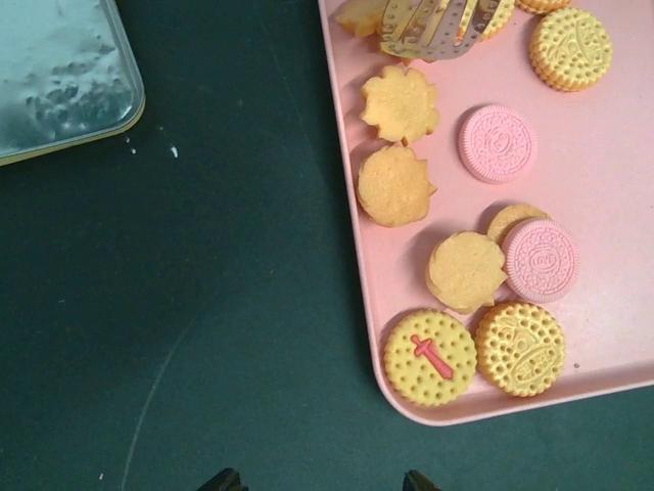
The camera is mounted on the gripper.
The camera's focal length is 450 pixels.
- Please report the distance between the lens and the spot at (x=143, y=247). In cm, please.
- 22.3 cm.
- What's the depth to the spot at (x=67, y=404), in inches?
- 8.3 in.
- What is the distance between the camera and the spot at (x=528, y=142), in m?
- 0.245 m.
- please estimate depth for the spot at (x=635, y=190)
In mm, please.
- 258 mm.
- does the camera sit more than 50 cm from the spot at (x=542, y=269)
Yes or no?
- No.
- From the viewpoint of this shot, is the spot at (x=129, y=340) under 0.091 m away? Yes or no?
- No.
